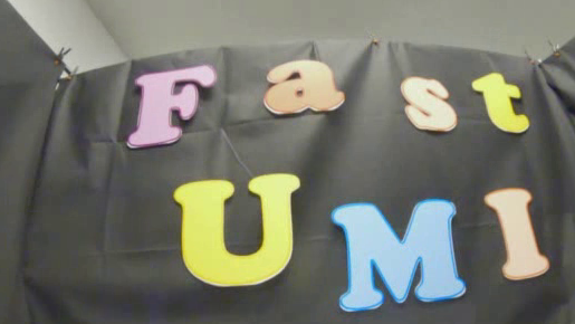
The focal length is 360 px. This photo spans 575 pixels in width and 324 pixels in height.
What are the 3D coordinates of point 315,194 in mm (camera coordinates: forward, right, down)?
(999, 78, 104)

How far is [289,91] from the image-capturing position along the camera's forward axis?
120.9 cm

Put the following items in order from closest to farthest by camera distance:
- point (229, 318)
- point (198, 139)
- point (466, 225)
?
point (229, 318), point (466, 225), point (198, 139)

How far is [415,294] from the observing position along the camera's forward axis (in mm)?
849

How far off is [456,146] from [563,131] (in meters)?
0.54

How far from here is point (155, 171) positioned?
40.97 inches

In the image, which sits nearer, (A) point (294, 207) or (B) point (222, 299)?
(B) point (222, 299)

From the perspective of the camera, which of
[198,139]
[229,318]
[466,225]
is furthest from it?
[198,139]

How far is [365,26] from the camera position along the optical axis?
2518mm

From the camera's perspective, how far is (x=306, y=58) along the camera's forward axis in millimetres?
1301

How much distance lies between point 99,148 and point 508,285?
136.6 centimetres

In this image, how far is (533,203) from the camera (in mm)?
981

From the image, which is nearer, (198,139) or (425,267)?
(425,267)

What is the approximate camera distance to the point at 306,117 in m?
1.14

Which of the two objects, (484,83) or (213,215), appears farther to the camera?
(484,83)

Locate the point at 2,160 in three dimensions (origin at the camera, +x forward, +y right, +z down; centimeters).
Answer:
(84.0, -85.6, -7.3)

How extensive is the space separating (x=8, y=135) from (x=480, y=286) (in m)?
1.52

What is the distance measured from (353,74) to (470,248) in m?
0.77

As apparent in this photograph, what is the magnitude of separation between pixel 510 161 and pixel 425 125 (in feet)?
1.08

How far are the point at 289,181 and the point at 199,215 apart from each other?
0.28 m

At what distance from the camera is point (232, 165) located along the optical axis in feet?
3.46

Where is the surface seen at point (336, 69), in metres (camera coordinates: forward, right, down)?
(1.262, 0.173, -0.388)

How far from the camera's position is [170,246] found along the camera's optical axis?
0.91 metres
